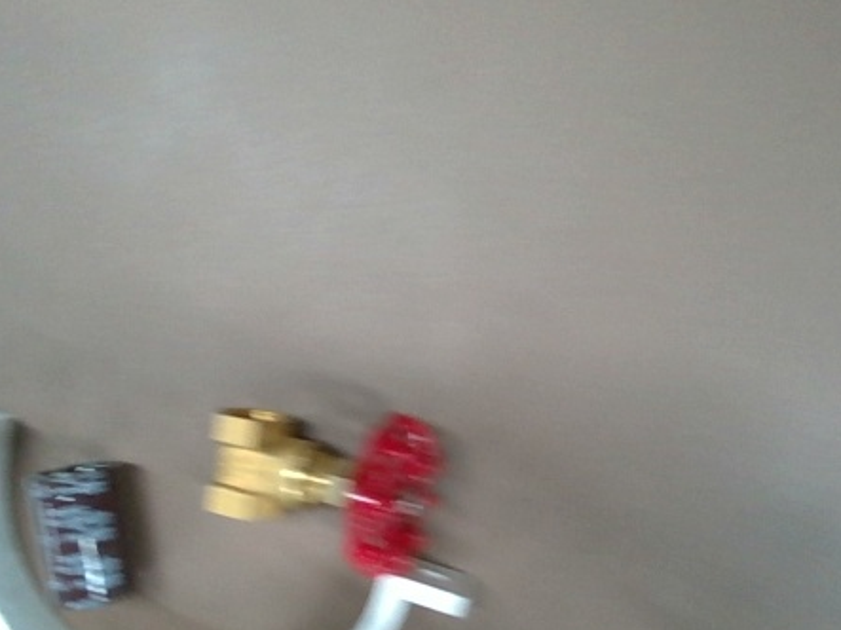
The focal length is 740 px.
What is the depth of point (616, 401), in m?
0.244
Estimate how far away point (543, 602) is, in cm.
25.6
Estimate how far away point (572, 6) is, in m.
0.229
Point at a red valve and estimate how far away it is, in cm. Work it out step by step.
Location: (392, 496)
Edges: (375, 575), (410, 415)
Apparent size = √((410 − 375)² + (575 − 415)²) = 164 px
Physical size ≈ 5.0 cm
Depth = focal length × physical size ÷ apparent size = 740 × 5.0 ÷ 164 = 22.6 cm
